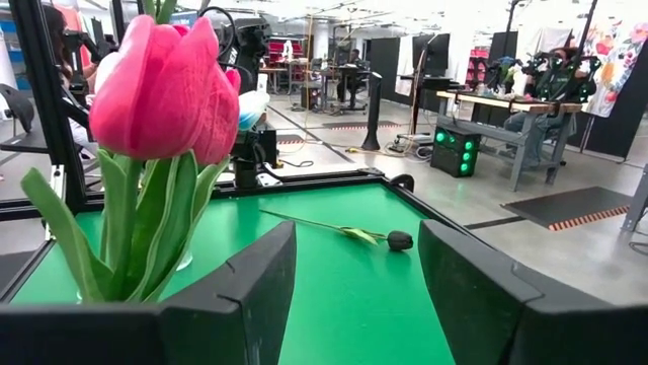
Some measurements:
What is the distance between the camera and the red-pink tulips at column 167, row 81? (Unit: m) Tell me briefly.
Looks like 0.09 m.

What's the depth to the spot at column 161, row 52? (Unit: m) Tell me briefly.
Somewhere near 0.09 m.

Give the depth of the spot at column 539, row 118 relative to the camera. (Unit: m) Tell me briefly.
Roughly 3.34 m.

